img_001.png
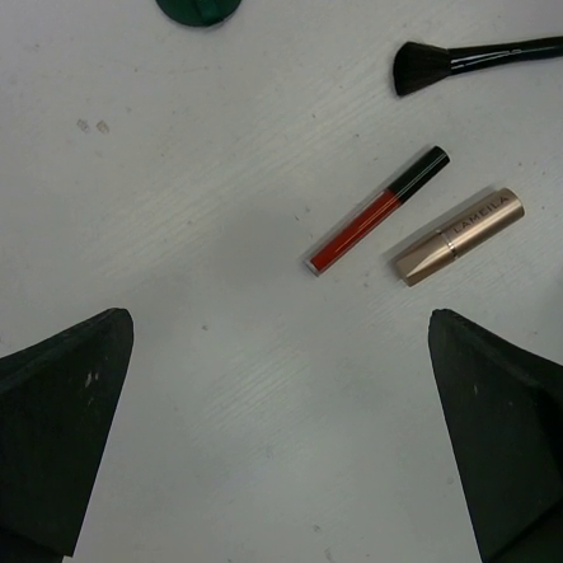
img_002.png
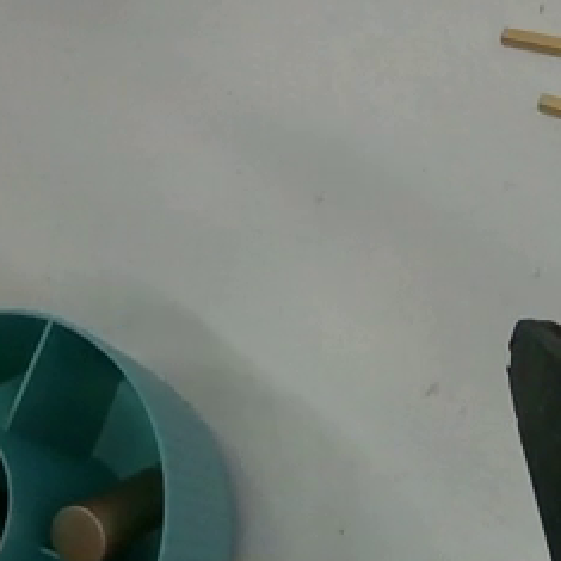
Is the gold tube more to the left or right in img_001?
Right
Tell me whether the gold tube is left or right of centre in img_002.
Left
